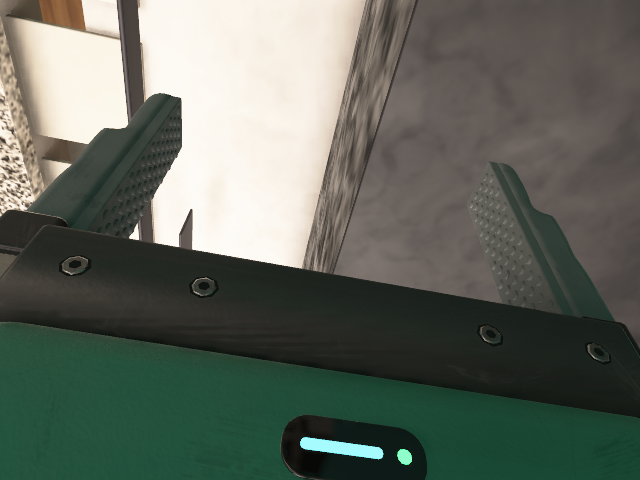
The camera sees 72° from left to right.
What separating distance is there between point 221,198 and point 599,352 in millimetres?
658

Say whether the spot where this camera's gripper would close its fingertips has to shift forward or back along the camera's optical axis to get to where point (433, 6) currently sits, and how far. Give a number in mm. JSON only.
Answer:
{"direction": "forward", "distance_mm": 77}

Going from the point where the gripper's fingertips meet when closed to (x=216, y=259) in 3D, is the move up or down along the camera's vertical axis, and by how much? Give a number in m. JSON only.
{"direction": "down", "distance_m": 0.035}

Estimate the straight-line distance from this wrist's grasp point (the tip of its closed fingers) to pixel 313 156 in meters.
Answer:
0.488

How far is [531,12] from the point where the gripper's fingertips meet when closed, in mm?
163

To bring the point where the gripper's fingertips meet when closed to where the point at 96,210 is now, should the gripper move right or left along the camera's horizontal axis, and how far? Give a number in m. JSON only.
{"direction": "left", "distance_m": 0.057}

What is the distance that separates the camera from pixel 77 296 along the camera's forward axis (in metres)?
0.066

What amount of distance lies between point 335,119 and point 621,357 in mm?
556

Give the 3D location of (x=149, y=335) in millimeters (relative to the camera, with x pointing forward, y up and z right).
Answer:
(64, -14, -25)

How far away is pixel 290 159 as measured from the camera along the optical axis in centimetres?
64.6

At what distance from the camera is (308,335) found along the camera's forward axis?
2.74 inches

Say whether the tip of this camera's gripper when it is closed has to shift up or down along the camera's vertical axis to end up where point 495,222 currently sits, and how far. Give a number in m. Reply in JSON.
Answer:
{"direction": "down", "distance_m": 0.026}

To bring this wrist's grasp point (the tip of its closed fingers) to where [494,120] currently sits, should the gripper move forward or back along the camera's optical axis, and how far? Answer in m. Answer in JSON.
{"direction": "forward", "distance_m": 0.117}

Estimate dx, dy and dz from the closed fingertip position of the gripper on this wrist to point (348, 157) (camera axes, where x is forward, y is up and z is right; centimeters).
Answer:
(24.4, 4.5, 2.1)

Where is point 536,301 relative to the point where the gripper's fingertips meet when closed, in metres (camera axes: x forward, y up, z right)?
(-0.047, -0.048, 0.052)

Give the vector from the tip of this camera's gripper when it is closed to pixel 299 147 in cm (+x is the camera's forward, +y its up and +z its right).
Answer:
(47.1, 10.2, -3.5)

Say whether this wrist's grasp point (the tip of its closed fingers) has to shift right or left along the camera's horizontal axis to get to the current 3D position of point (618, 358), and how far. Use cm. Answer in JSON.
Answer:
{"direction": "right", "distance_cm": 4.9}

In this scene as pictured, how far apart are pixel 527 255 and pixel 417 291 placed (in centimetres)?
5.8

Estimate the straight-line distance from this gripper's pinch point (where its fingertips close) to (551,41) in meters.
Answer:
0.172

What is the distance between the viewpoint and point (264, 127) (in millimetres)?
614
